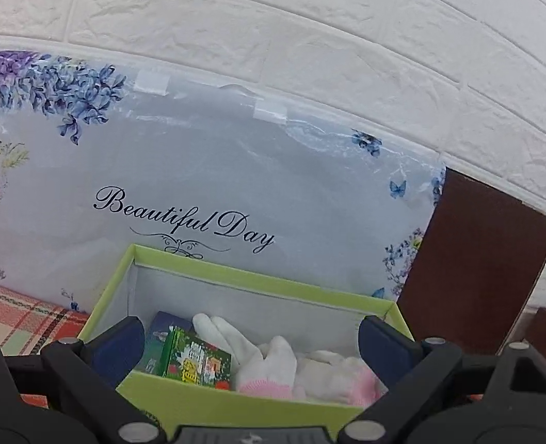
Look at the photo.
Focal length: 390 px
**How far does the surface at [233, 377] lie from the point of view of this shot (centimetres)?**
31.9 cm, roughly.

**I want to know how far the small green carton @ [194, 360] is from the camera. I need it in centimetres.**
Its depth is about 30.3 cm.

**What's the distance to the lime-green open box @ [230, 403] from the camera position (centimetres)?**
I'd estimate 22.4 cm.

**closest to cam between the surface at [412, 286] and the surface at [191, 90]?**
The nearer one is the surface at [191, 90].

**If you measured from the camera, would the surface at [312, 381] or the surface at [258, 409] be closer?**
The surface at [258, 409] is closest.

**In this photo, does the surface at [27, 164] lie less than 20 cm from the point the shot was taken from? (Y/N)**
N

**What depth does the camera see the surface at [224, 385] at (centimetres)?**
30.2 cm.

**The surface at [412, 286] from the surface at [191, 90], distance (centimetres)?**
Somewhere around 30.4 cm.

